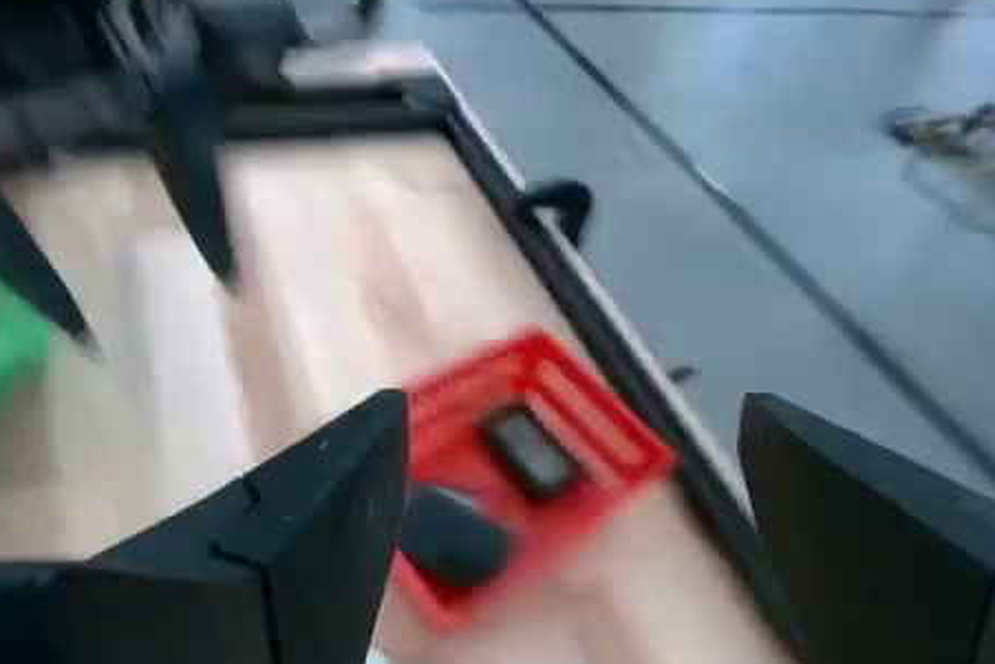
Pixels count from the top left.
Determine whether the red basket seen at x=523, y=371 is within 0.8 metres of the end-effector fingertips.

yep

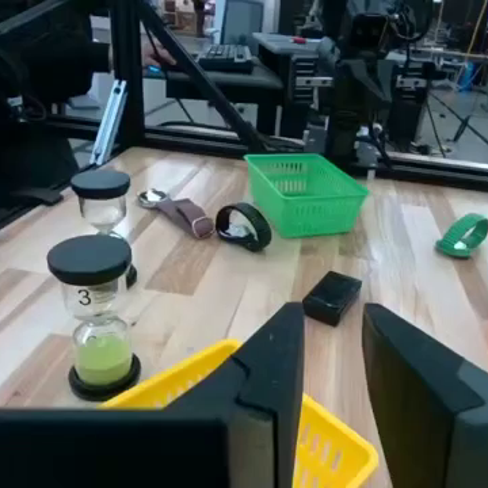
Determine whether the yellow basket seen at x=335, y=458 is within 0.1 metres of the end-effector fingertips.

nope

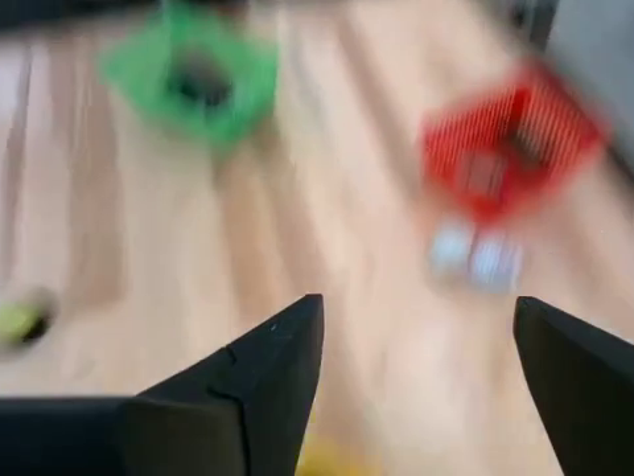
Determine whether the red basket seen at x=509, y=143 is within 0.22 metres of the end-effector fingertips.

nope

